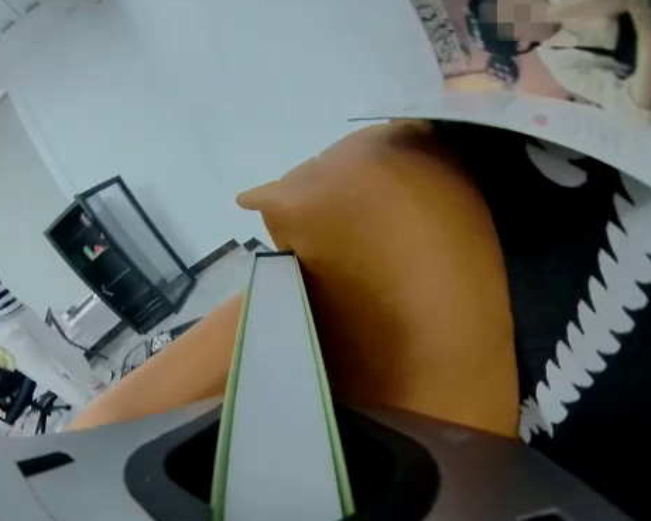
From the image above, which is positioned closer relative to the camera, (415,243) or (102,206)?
(415,243)

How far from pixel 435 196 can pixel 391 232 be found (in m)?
0.03

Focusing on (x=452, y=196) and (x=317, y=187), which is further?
(x=317, y=187)

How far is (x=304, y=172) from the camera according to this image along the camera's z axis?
0.15 metres

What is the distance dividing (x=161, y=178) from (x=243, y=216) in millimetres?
746

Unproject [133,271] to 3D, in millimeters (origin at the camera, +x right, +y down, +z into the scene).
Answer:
(-1329, 29, 1124)

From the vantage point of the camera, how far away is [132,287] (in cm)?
118.2

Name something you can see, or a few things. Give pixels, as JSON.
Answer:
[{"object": "book", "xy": [273, 421]}]

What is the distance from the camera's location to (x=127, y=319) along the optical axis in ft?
3.94

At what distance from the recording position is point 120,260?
42.87 inches

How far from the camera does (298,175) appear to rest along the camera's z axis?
0.16 m

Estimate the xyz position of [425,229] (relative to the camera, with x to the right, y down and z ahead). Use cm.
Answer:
(5.4, -1.7, 11.5)

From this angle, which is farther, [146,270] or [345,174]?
[146,270]

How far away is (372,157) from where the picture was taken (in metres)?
0.13

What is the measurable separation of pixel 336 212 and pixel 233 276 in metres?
1.53

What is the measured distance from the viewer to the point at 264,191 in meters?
0.17

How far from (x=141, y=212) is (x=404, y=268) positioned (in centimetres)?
183.6

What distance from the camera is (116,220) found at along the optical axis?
1043 mm
